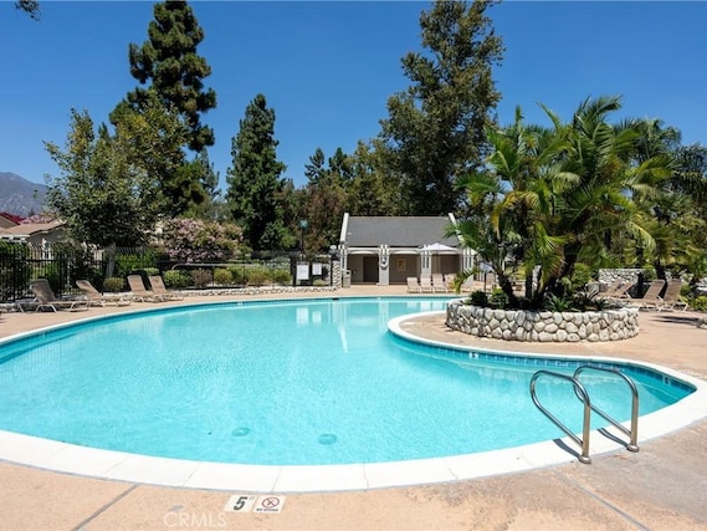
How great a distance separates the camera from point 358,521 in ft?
10.3

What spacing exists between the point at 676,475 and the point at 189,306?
18.3 m

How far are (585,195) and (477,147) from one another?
111 feet

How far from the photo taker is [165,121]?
27.7 metres

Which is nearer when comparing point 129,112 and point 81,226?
point 81,226

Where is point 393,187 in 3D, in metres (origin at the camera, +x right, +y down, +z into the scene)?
(4.40, -8.71, 47.88)

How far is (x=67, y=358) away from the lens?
1017 centimetres

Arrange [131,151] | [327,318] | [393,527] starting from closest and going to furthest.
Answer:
1. [393,527]
2. [327,318]
3. [131,151]

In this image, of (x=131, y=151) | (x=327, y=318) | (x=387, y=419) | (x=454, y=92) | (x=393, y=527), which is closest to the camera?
(x=393, y=527)

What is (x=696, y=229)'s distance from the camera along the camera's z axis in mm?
22847

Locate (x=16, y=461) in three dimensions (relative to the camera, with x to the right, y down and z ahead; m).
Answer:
(-3.23, 1.88, 4.11)

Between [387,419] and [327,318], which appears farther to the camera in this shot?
[327,318]

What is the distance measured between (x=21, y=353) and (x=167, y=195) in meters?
21.5

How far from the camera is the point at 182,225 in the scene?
28447mm

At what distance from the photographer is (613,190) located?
10598mm

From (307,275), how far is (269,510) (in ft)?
78.3

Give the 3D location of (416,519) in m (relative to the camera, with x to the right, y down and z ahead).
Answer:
(0.47, 1.87, 3.18)

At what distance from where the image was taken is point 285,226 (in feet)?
142

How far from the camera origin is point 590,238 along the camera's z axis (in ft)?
37.8

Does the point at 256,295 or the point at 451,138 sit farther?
the point at 451,138

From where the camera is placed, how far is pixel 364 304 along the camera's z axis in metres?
22.1

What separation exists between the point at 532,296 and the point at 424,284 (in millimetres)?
13539

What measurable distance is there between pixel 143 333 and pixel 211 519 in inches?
461
